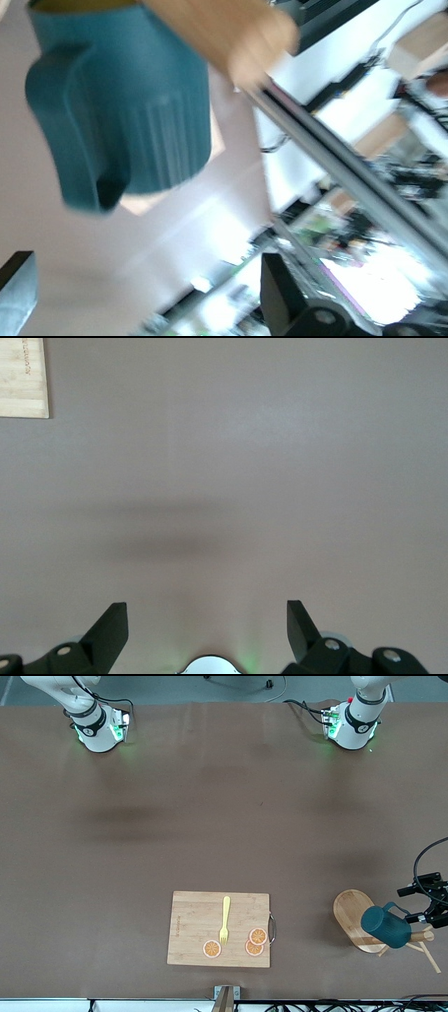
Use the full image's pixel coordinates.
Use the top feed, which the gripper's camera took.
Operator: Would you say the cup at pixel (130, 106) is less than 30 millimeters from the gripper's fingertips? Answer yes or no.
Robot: no
